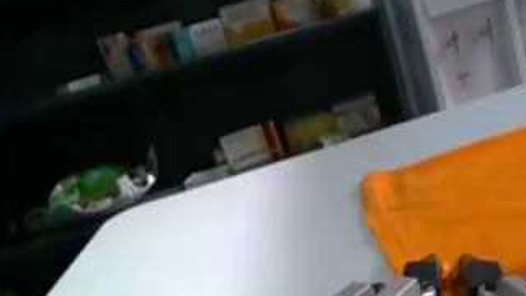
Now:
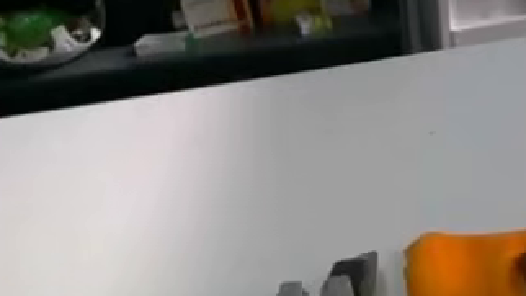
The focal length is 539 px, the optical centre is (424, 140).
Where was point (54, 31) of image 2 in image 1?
[119, 181]
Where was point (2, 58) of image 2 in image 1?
[77, 210]
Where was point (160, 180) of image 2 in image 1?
[258, 213]
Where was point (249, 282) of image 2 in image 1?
[324, 241]
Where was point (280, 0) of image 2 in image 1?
[302, 126]
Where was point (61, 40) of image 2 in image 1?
[125, 186]
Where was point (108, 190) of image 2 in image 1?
[226, 224]
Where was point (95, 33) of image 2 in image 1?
[151, 179]
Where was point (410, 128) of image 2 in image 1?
[411, 158]
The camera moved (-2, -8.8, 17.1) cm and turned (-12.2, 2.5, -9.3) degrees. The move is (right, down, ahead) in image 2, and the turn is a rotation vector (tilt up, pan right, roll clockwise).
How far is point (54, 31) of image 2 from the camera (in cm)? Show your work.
Same point in image 1: (119, 181)
Lens distortion: small
Without the rotation = (119, 181) rotated by (12.2, -2.5, 9.3) degrees = (89, 11)
Disparity in x = 89 - 54 = 35 px
Pixels from centre = 89 - 424 = -335 px
Depth = (focal length × move right - pixels from centre × move ahead) / disparity = (539 × (-2) - (-335) × 17.1) / 35 = (-1078 - (-5728.5)) / 35 = 4650.5 / 35 = 132.9 cm
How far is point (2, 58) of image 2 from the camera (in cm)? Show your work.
Same point in image 1: (77, 210)
Lens distortion: too large to triangulate
Estimated depth ≈ 131.9 cm
